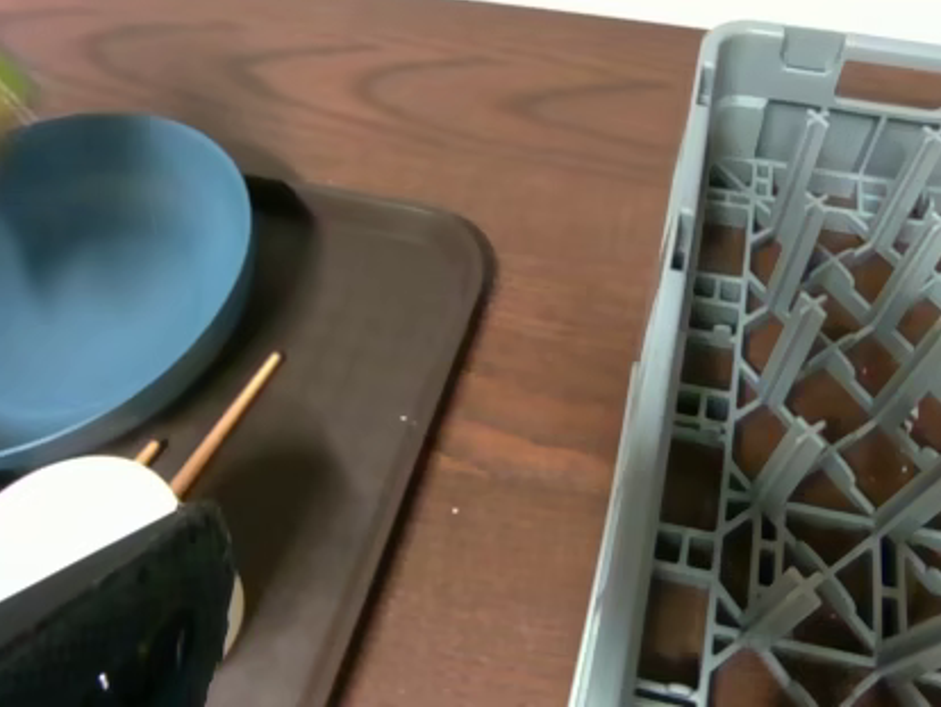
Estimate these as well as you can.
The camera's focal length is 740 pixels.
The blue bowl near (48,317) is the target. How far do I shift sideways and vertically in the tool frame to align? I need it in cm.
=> 28.0 to the left / 9.9 down
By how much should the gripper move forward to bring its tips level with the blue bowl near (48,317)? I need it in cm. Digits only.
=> 27.0
